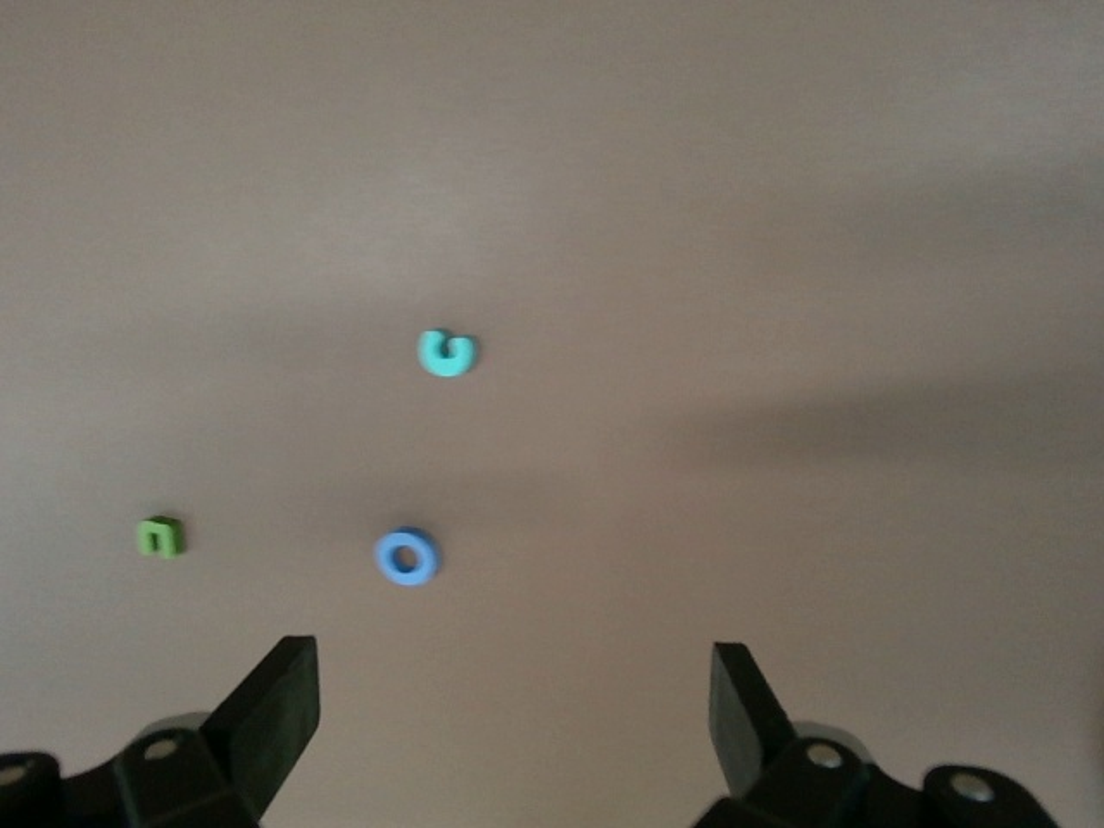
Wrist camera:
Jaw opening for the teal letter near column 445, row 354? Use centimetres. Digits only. 2.9
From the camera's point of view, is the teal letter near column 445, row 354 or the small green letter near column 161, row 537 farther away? small green letter
